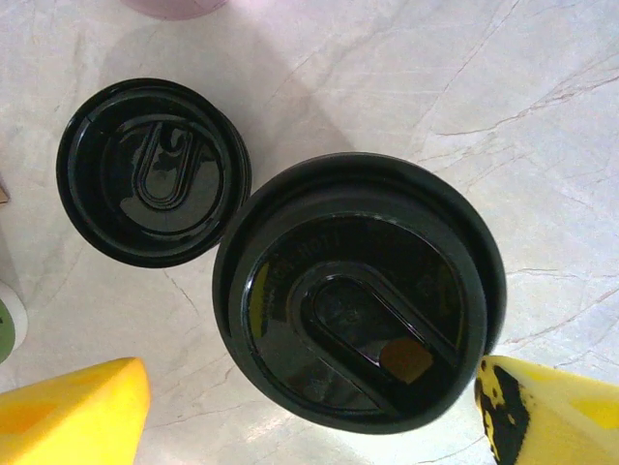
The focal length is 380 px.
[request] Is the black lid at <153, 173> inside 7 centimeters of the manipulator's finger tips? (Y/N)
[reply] N
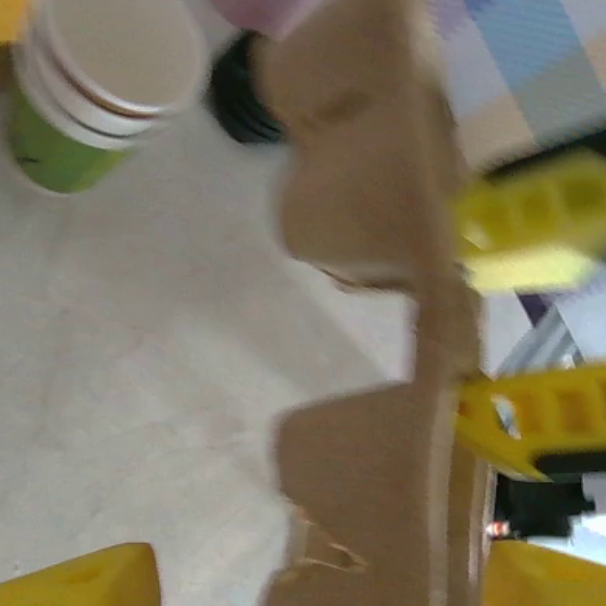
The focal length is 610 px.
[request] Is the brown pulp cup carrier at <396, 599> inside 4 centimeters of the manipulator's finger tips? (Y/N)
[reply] Y
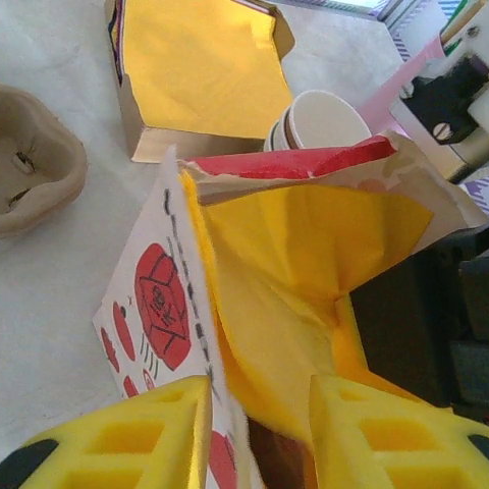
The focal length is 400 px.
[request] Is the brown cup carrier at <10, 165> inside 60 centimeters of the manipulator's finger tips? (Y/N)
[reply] Y
